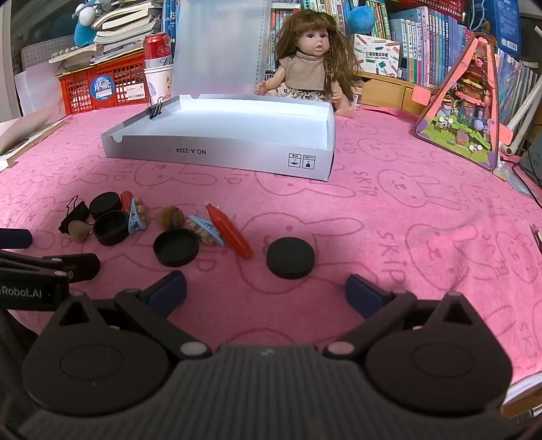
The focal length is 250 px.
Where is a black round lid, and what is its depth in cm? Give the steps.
Position in the image: (290, 257)
Edge pixels: (266, 258), (314, 258)
Span in pixels = 314 − 266 = 48 px
Actual span ≈ 3.3 cm
Depth = focal length × actual span ÷ span in pixels = 250 × 3.3 ÷ 48 = 17.2 cm
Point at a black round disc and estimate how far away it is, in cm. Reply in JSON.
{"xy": [110, 229], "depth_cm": 18.3}
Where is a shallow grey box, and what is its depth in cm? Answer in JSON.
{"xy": [256, 133], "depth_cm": 34.9}
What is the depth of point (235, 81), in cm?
49.7
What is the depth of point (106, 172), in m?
0.267
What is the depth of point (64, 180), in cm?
25.4
